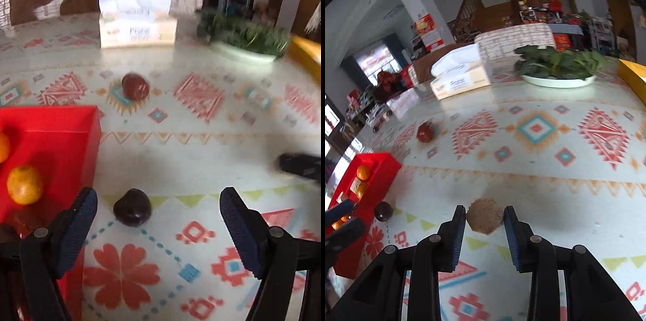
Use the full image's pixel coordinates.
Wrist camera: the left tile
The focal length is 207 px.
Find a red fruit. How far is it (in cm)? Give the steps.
Location: (135, 86)
Edges: (121, 87), (149, 85)
Size in pixels = √((149 − 121)² + (87 − 85)²) = 28 px
Physical size ≈ 3.2 cm
Distance from the camera = focal length × physical size ÷ size in pixels = 207 × 3.2 ÷ 28 = 23.7 cm
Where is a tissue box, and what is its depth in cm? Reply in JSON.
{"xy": [138, 25], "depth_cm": 32.6}
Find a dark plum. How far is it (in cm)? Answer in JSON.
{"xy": [131, 208], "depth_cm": 13.7}
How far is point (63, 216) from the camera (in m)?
0.085
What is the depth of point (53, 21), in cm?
49.2
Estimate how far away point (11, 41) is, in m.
0.401
